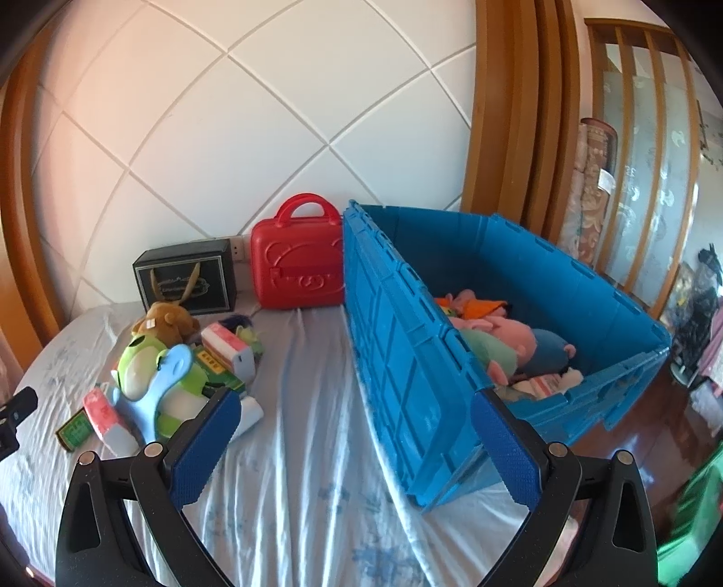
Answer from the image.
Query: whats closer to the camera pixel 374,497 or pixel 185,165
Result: pixel 374,497
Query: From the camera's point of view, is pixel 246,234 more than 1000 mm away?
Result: no
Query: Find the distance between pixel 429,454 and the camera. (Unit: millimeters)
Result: 191
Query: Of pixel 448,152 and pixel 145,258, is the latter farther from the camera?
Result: no
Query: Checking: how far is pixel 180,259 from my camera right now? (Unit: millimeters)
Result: 585
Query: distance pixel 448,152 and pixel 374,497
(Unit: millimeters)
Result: 916
